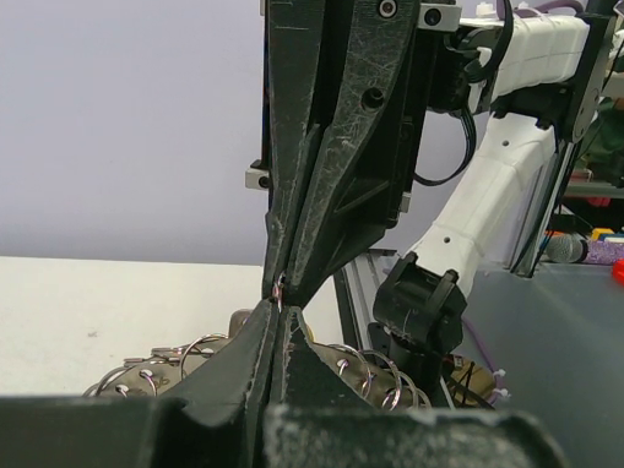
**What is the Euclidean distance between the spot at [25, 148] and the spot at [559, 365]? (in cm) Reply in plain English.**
Straight line: 80.5 centimetres.

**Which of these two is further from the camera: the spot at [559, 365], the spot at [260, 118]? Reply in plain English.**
That would be the spot at [260, 118].

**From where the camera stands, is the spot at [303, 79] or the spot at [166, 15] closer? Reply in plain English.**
The spot at [303, 79] is nearer the lens.

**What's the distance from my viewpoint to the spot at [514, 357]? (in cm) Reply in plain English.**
About 61.4 centimetres from the camera.

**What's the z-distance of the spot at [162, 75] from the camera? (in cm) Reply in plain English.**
Roughly 67.7 centimetres.

